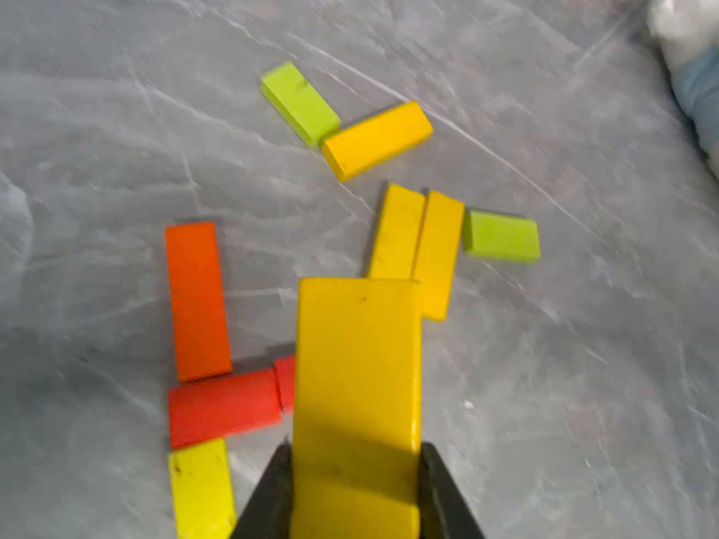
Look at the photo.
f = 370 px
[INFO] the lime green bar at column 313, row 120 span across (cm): 3
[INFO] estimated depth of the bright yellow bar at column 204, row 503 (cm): 19
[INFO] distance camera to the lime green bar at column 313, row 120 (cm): 28
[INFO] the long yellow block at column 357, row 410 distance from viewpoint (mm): 81
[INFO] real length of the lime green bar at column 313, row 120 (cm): 6
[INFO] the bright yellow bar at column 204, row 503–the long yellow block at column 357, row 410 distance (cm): 17
